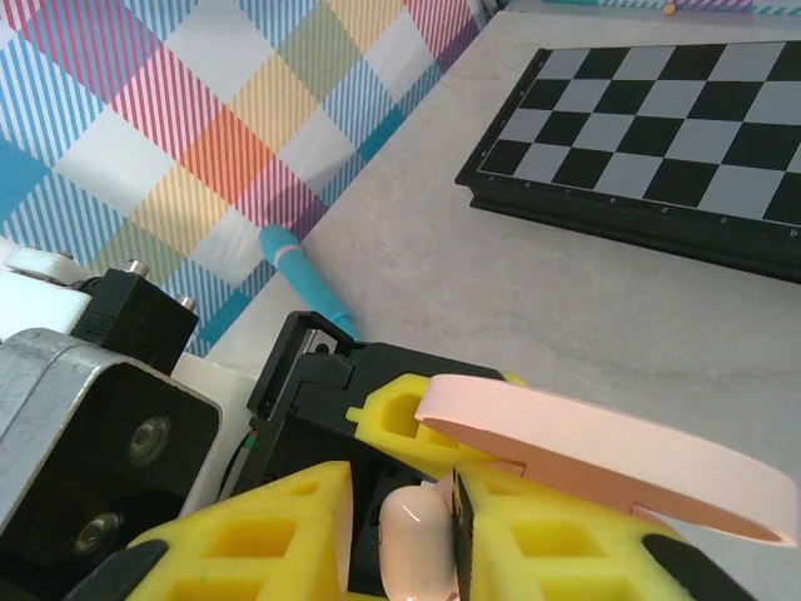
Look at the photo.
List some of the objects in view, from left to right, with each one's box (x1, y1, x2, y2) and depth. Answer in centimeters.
colorful checkered cloth: [0, 0, 486, 356]; 55.0 cm
blue marker: [259, 224, 360, 341]; 59.3 cm
black gray chessboard: [457, 41, 801, 283]; 37.6 cm

